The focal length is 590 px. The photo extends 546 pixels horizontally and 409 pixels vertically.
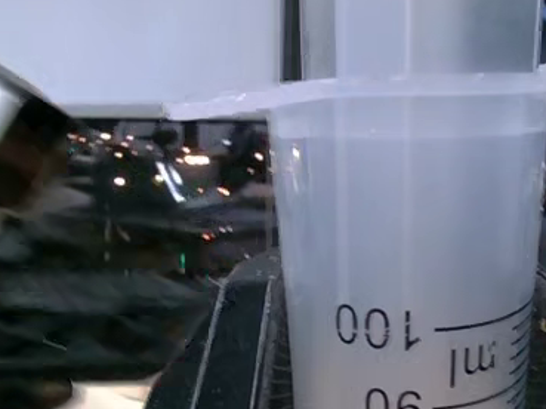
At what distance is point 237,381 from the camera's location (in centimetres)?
6.3

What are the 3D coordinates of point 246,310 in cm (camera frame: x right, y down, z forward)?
(-0.3, 1.3, 7.2)

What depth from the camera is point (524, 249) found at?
67 mm

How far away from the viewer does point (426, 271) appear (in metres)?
0.064

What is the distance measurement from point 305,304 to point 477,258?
2.2 centimetres

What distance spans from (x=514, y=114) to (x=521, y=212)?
0.037ft

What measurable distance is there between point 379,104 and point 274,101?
1.3cm

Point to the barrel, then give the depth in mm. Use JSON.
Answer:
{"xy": [416, 335], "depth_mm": 65}

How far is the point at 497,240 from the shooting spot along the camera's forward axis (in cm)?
6.5

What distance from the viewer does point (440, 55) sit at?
6.5 centimetres

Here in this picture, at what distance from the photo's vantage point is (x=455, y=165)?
0.205 feet

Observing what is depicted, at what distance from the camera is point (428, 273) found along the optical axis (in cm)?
6.4

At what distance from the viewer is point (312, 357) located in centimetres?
7.2

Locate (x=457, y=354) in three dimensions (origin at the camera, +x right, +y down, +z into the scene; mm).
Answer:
(21, 17, 65)
